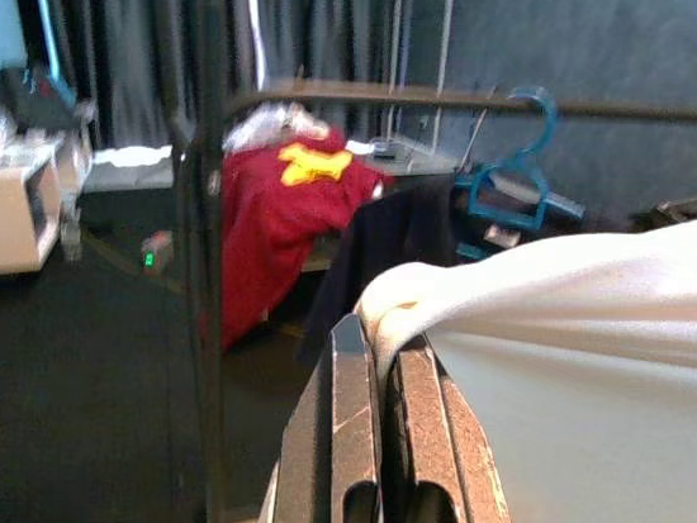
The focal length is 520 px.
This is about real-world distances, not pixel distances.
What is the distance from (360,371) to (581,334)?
0.058 m

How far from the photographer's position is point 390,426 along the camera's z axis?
0.255 feet

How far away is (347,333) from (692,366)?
3.49 inches

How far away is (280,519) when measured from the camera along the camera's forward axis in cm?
6.4

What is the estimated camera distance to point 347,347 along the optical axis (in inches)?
3.42

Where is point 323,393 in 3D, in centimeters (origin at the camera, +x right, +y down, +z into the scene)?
(-0.4, 2.0, 8.0)

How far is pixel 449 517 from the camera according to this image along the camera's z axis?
65 mm

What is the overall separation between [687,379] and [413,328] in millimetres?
81

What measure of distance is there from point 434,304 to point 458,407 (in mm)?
23

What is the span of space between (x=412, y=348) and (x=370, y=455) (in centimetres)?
2.0

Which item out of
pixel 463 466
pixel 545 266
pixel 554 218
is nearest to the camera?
pixel 463 466

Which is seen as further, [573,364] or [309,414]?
[573,364]

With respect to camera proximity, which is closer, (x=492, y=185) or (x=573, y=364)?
(x=573, y=364)

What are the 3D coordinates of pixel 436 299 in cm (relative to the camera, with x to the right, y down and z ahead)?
(1.6, 0.7, 9.7)

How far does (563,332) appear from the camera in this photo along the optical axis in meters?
0.110

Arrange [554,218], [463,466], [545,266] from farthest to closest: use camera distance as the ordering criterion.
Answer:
[554,218], [545,266], [463,466]

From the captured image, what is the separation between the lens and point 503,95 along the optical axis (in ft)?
1.679

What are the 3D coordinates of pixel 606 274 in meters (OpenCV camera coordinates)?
(0.055, 0.003, 0.112)

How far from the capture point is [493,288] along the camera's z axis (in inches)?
4.01

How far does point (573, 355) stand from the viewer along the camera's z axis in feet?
0.371

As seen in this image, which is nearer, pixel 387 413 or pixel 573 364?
pixel 387 413

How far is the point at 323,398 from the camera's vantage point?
0.079m
